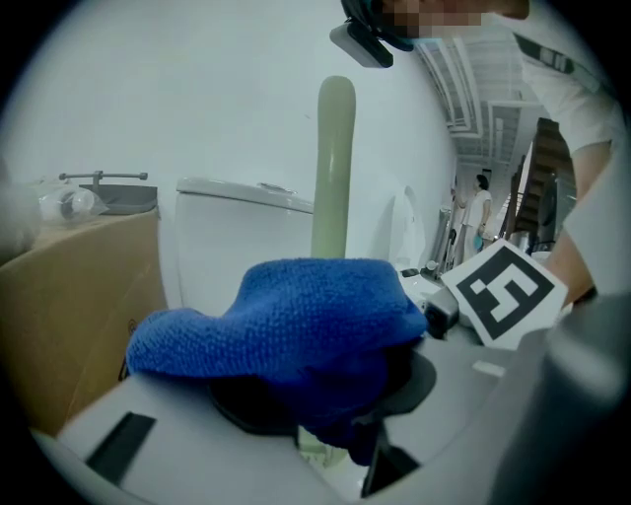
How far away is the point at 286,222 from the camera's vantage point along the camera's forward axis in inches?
11.43

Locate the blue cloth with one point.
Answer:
(287,321)

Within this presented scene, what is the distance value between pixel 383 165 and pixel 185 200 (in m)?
0.90

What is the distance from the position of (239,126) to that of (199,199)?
0.33 m

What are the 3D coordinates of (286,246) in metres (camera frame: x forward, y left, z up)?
(0.306, 0.065, 0.013)

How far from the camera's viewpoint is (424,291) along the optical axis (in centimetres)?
77.5

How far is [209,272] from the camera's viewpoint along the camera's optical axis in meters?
0.23

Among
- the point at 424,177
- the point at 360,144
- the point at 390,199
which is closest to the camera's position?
the point at 360,144

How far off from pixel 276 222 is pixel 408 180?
1.12m

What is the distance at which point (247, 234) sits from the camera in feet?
0.83

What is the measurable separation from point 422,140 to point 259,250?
5.231ft

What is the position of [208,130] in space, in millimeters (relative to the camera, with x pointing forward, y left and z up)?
(292, 306, 343)

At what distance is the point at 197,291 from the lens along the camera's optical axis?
8.75 inches

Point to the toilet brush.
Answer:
(333, 167)

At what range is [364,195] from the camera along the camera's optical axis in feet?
2.31

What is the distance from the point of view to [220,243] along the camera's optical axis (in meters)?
0.23

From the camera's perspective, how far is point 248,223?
249 mm

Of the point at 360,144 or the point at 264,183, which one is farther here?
the point at 360,144

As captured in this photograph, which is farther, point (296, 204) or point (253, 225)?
point (296, 204)
